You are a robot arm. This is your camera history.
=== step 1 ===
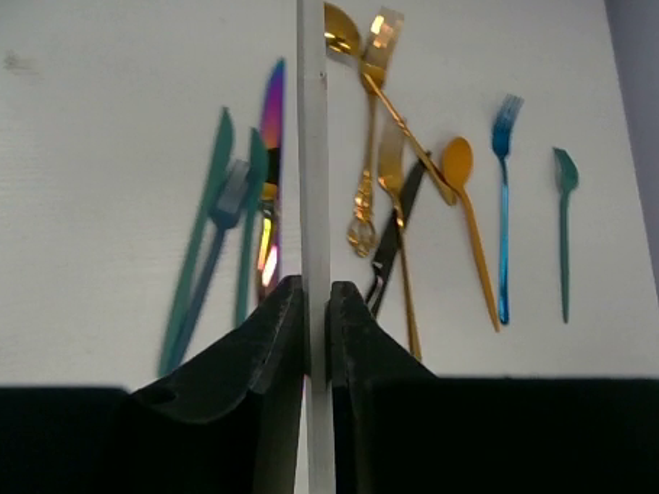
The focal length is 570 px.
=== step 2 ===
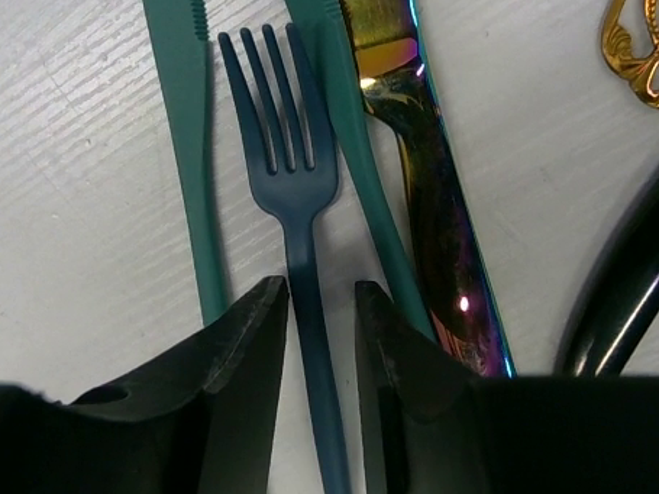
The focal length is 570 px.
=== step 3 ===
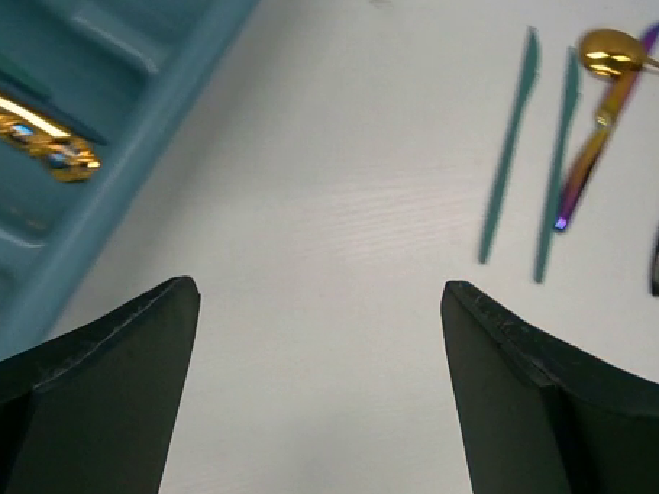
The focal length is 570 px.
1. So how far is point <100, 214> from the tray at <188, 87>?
6.9 centimetres
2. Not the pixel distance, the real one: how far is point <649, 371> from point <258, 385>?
30.0 centimetres
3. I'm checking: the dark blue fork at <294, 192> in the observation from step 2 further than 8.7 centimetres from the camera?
yes
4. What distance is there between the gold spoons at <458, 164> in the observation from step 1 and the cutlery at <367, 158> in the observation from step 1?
9.2 centimetres
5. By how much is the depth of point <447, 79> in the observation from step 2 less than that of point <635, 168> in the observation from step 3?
31.0 centimetres
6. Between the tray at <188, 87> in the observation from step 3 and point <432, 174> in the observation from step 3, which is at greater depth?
point <432, 174> in the observation from step 3
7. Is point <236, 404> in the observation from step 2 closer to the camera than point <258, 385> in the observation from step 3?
yes
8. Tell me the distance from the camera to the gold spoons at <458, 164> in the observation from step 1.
49.4 centimetres
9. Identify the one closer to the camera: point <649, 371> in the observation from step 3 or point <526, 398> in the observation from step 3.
point <526, 398> in the observation from step 3
